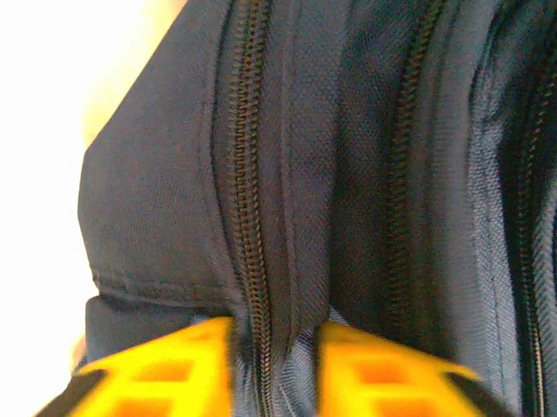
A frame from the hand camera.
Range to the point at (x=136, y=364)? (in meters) 0.066m
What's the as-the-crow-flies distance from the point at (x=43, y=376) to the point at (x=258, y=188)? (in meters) 0.132m
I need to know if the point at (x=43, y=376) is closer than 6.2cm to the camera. Nope
